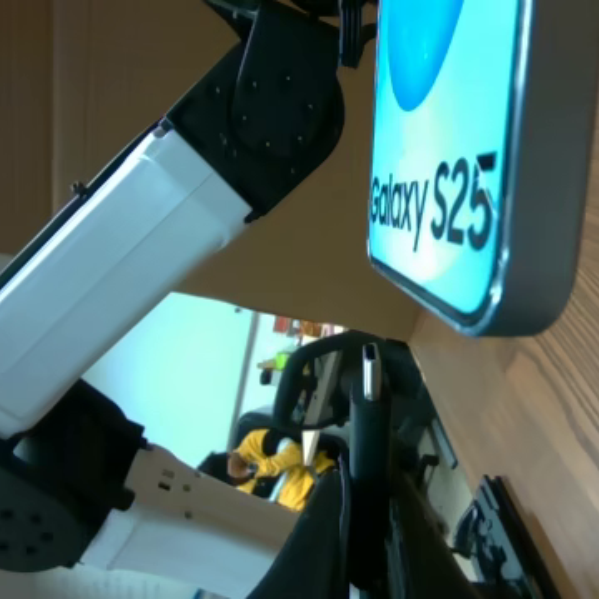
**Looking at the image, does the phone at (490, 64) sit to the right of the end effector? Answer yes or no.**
yes

